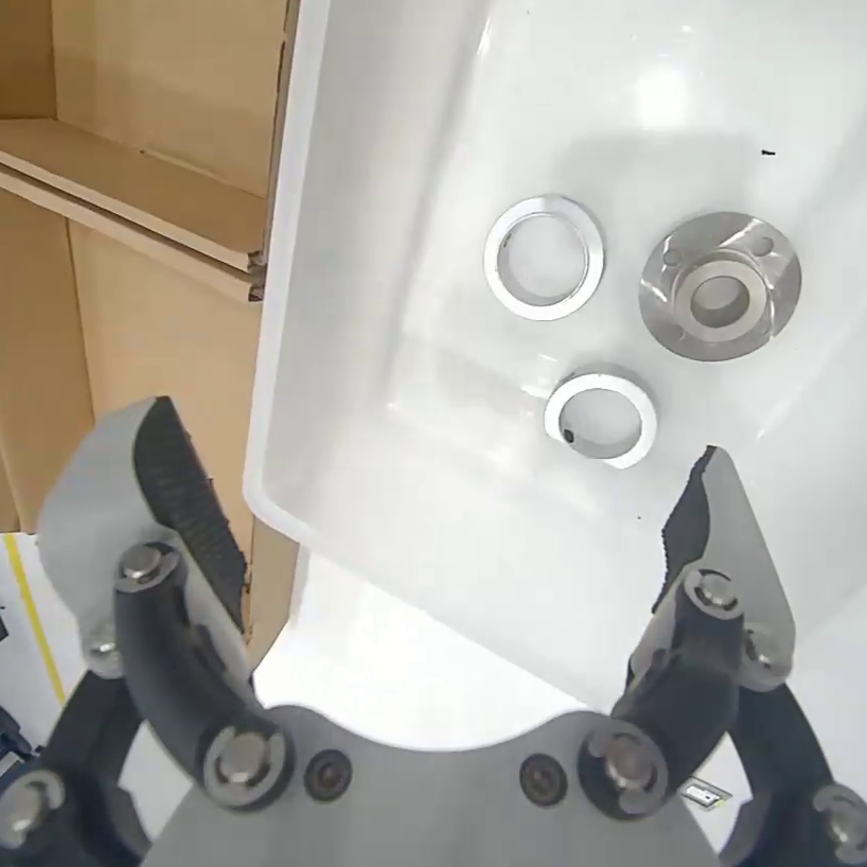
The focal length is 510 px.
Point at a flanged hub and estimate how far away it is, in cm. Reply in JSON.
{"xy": [774, 279], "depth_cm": 17.7}
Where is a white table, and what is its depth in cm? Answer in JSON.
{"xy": [726, 17], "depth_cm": 16.0}
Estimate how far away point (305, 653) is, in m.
0.427
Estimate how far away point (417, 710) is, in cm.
41.3
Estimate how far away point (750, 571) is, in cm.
9.1
